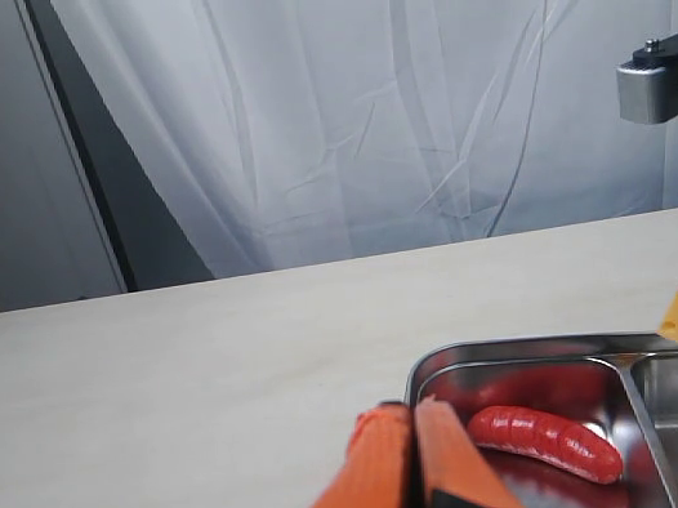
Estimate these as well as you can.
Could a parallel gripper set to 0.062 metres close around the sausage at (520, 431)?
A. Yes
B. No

A. Yes

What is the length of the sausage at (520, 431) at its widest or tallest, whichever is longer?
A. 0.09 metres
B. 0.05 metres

A. 0.09 metres

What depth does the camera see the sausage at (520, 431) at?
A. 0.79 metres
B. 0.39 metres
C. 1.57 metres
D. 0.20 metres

B. 0.39 metres

